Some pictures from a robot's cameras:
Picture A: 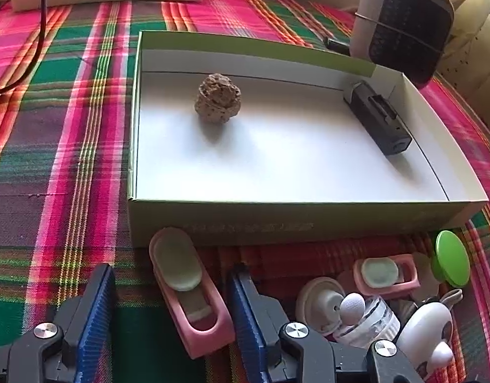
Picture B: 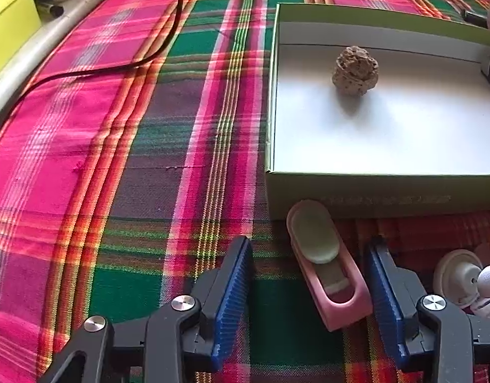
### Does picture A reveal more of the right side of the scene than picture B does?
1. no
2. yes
2

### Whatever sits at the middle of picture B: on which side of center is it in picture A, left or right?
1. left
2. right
1

